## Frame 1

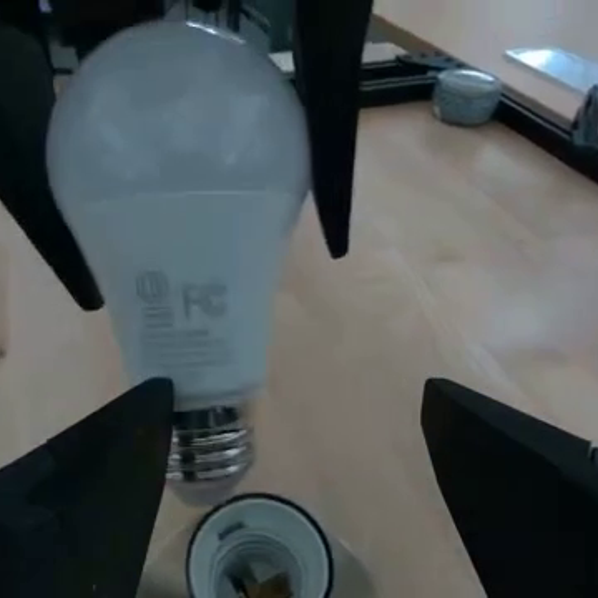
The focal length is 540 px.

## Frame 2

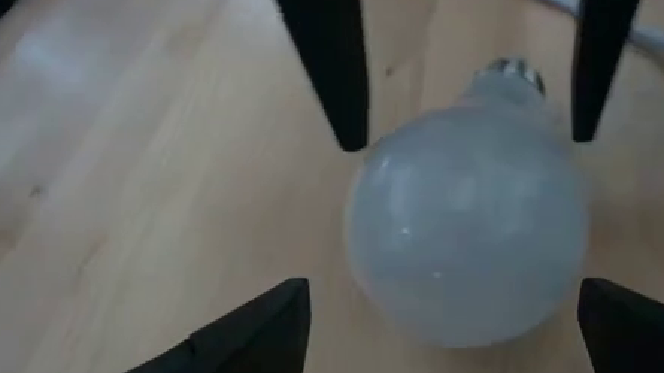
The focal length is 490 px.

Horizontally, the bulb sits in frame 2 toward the right.
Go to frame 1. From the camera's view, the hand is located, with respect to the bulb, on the right.
